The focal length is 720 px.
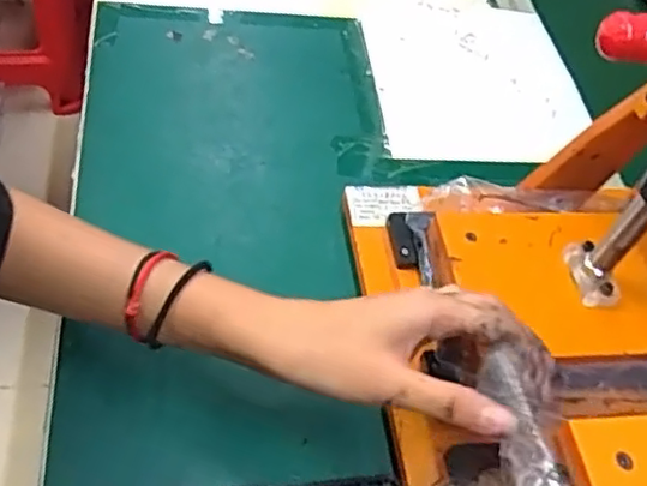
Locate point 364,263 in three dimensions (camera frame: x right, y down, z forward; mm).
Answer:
(28, 14, 506)

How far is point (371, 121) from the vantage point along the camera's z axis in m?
0.60

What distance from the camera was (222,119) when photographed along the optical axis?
1.904 feet

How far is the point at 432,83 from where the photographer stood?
0.67m

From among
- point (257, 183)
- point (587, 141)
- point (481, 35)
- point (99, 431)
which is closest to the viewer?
point (99, 431)

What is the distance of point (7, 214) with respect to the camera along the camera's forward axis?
0.39 m

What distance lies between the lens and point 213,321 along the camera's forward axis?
36.2 centimetres

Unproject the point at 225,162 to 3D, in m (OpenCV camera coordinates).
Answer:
(-0.076, -0.062, 0.555)

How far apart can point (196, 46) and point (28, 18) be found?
1290 mm

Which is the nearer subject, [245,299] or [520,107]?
[245,299]

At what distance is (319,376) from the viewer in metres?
0.35

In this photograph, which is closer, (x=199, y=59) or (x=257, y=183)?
(x=257, y=183)

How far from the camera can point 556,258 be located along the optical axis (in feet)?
1.54

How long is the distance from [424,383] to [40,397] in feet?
3.27

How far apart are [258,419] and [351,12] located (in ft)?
1.40

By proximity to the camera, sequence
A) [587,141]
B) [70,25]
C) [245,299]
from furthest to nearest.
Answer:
[70,25], [587,141], [245,299]

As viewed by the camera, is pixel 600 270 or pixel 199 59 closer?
pixel 600 270

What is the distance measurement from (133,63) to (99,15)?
6.6 centimetres

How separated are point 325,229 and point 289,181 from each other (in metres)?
0.05

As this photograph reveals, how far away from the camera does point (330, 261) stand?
0.52m

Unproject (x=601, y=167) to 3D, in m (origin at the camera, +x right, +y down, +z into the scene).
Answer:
(0.192, -0.053, 0.509)

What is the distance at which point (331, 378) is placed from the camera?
0.35 metres

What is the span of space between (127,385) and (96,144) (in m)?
0.20
